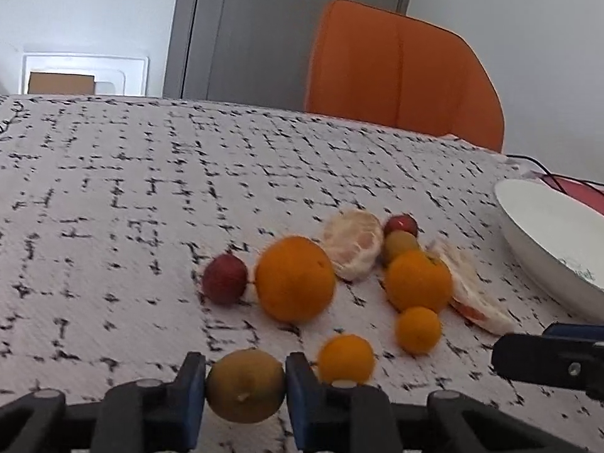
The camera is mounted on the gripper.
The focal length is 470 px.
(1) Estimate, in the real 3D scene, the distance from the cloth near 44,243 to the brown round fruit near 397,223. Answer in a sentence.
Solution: They're about 21.7cm apart.
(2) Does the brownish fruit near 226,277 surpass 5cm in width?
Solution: nope
